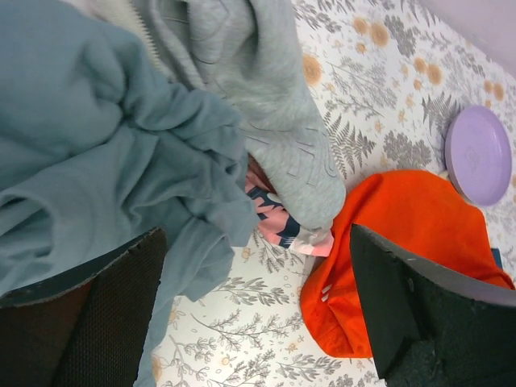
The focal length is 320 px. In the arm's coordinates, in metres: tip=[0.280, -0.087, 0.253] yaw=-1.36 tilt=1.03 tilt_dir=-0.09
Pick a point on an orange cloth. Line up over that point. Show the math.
Orange cloth: pixel (413, 207)
Going straight down, the gripper lands at: (202, 231)
Error right in the image ≈ 0.320 m
Error up in the image ≈ 0.029 m
Image right, in the arm's axes = (cos(yaw), sin(yaw)) = (cos(-1.36), sin(-1.36)) = (0.209, -0.978)
Image up, in the arm's axes = (-sin(yaw), cos(yaw)) = (0.978, 0.209)
Move = error right × image right + error up × image up = 0.320 × (0.209, -0.978) + 0.029 × (0.978, 0.209) = (0.095, -0.307) m
Target = tip + move = (0.280, -0.087) + (0.095, -0.307) = (0.375, -0.394) m
Distance to move = √(0.095² + (-0.307)²) = 0.321 m
Already lined up (within 0.02 m)? 0.321 ≥ 0.02, so no
